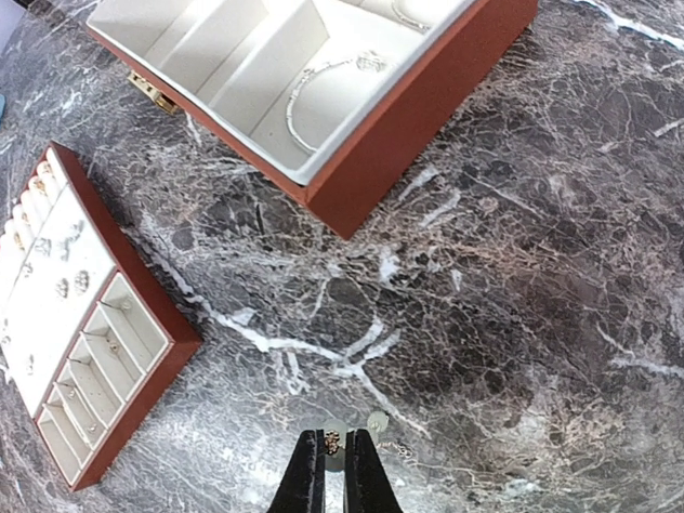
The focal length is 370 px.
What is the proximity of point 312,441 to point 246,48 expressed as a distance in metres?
0.218

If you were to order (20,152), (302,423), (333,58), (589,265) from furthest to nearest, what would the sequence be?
(20,152) > (333,58) > (302,423) > (589,265)

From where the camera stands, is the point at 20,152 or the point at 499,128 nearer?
the point at 499,128

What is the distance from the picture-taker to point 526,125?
0.158 meters

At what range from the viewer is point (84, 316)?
0.179 m

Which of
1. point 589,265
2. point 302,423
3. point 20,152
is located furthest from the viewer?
point 20,152

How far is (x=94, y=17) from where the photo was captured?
0.580ft

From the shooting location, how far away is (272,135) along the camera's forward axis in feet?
0.603

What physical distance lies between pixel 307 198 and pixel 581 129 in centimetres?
14.1

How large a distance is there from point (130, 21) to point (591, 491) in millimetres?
396

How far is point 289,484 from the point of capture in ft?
0.218

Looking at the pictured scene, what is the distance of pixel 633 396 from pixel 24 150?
1.684 feet

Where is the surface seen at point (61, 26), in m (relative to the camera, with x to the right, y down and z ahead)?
(-0.352, -0.292, 0.310)

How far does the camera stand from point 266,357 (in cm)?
17.2

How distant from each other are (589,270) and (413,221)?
0.277 feet

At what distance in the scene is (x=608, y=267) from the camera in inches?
5.43

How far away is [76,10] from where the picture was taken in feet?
1.006

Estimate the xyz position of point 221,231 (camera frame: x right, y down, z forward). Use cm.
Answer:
(-6.4, -1.3, 18.9)

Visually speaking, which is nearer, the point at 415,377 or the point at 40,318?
the point at 415,377

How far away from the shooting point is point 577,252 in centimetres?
14.3

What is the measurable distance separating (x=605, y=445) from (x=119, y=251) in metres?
0.270

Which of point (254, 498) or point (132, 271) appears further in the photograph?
point (132, 271)

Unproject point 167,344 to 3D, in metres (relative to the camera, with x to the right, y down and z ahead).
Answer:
(-0.084, 0.042, 0.161)
